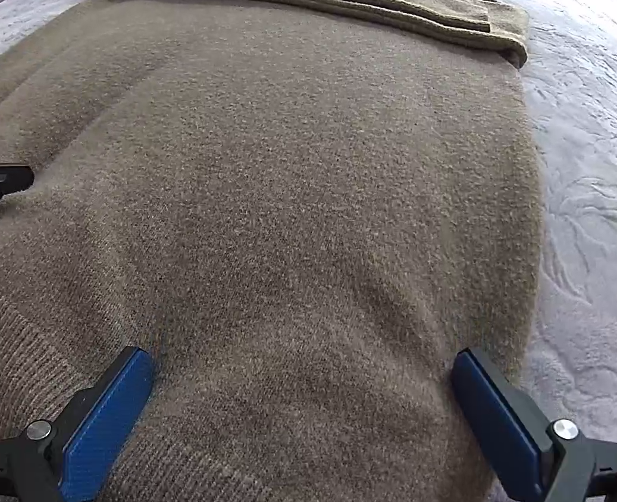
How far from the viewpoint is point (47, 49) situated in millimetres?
197

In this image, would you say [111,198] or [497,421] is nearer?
[497,421]

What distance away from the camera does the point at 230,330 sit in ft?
0.353

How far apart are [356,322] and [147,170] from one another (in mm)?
101

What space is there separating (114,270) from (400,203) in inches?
4.25

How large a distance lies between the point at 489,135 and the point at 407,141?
1.99 inches

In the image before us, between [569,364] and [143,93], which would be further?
[143,93]

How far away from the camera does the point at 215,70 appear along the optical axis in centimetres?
17.8

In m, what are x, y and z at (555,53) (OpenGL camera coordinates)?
(0.241, 0.191, -0.257)

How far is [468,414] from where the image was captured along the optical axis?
92 millimetres

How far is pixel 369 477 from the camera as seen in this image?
87 mm

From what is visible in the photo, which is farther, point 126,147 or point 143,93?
point 143,93

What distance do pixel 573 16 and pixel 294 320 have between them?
56.2 centimetres

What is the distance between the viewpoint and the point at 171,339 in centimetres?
10.5

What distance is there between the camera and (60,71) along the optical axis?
17.7 centimetres

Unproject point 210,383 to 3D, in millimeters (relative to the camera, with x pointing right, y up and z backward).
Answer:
(-28, -38, -98)

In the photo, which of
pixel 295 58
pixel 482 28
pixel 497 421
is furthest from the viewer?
pixel 482 28

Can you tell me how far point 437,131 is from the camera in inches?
6.50

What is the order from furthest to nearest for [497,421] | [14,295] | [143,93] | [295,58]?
[295,58] > [143,93] > [14,295] > [497,421]

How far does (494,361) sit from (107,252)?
138 mm

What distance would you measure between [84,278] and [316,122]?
0.117 meters

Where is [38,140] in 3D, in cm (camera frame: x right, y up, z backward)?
(-13.8, 5.7, -14.4)

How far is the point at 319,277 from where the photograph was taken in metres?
0.119
